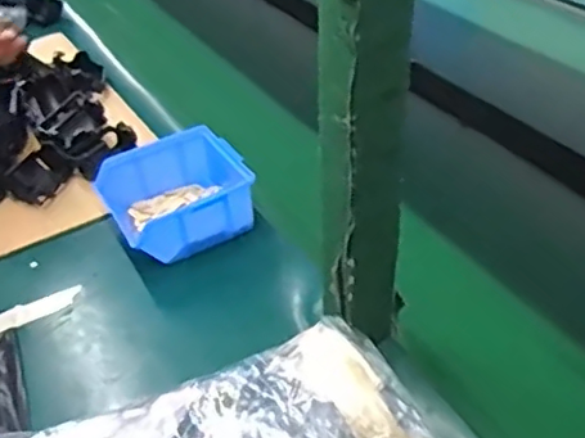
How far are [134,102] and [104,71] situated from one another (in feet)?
0.23

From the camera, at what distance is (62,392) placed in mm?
591

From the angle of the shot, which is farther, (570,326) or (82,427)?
(570,326)

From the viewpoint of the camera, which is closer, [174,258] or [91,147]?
[174,258]

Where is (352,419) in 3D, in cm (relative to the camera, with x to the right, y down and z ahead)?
(4.0, 13.4, 50.2)

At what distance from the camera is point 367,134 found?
0.47m

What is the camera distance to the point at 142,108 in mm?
1074

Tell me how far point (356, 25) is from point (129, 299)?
0.37 meters

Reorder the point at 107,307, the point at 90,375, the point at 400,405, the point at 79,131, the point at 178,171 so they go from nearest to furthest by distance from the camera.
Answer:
1. the point at 400,405
2. the point at 90,375
3. the point at 107,307
4. the point at 178,171
5. the point at 79,131

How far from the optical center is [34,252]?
0.74 m

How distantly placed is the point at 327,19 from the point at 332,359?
23.9 centimetres

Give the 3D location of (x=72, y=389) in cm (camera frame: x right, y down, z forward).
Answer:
(-17.9, 13.9, 59.4)

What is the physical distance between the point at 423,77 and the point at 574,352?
0.45 metres

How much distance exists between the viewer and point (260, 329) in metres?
0.65

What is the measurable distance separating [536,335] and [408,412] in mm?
235

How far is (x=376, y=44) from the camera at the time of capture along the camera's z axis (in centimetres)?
43.6

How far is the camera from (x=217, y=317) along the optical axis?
664 mm

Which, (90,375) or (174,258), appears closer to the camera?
(90,375)

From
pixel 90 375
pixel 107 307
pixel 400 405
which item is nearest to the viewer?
pixel 400 405

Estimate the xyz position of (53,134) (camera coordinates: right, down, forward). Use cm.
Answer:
(-28.4, -10.1, 86.1)

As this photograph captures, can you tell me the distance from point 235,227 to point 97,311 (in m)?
0.15

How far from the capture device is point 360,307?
557mm

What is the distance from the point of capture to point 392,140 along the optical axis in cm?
48.8
